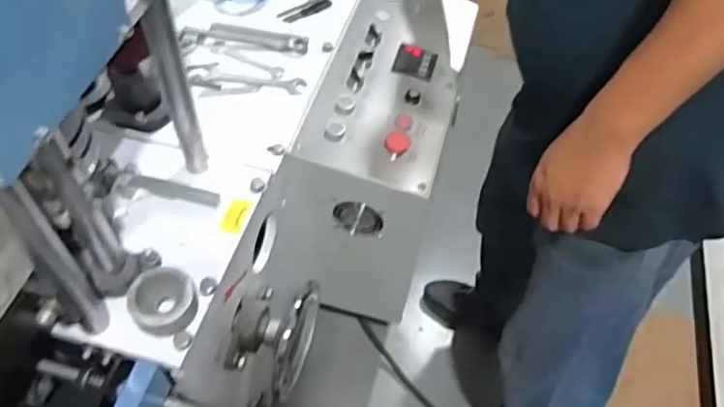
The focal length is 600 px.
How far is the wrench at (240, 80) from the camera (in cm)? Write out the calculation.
Opposite edges: (189, 80), (305, 86)
Physical size across the view ≈ 19.5 cm
Size in pixels = √((305 − 189)² + (86 − 80)²) = 116 px
Depth = focal length × physical size / size in pixels = 600 × 19.5 / 116 = 100.9 cm
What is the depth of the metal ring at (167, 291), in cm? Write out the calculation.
Opposite edges: (127, 302), (198, 302)
Physical size across the view ≈ 8.7 cm
Size in pixels = 198 − 127 = 71 px
Depth = focal length × physical size / size in pixels = 600 × 8.7 / 71 = 73.5 cm
